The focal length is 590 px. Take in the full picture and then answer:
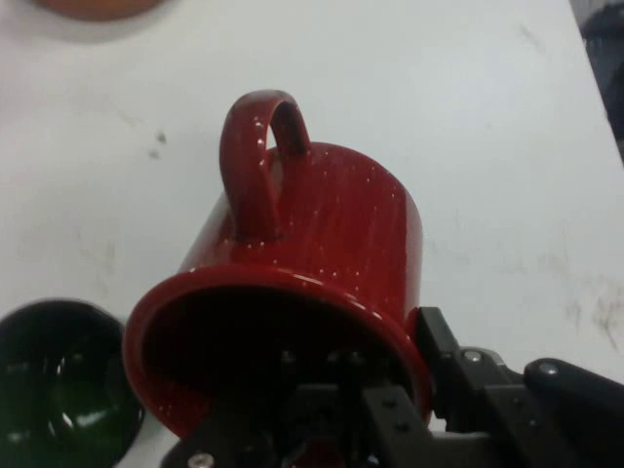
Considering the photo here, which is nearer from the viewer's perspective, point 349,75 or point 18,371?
point 18,371

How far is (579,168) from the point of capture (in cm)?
36.7

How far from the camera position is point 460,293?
1.175 ft

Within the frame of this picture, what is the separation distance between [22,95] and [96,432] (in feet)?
0.750

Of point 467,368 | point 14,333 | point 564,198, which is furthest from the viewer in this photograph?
point 564,198

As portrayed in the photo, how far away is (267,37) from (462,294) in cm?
21.1

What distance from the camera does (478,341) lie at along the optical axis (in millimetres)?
353

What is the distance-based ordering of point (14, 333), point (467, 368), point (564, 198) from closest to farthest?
point (467, 368)
point (14, 333)
point (564, 198)

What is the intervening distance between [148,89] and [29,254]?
13.2 centimetres

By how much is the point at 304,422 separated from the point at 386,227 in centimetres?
6.2

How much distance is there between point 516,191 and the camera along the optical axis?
36.7 cm

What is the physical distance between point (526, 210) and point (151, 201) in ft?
0.773

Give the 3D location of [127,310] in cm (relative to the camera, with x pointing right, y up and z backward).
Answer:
(-11.6, -4.8, -37.0)

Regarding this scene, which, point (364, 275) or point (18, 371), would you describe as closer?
point (364, 275)

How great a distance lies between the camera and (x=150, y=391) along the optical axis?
17.0 centimetres

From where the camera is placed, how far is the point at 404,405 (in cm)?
11.2

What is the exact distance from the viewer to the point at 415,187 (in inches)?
14.61

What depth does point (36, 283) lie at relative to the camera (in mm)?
376

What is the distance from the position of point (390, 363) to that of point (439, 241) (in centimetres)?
22.9

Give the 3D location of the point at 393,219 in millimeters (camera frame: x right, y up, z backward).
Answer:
(24, 4, -177)

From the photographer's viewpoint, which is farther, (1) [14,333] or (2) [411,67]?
(2) [411,67]

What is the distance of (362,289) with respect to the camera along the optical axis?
13.9cm

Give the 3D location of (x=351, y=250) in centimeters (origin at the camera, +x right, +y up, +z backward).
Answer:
(1.0, -0.4, -14.9)
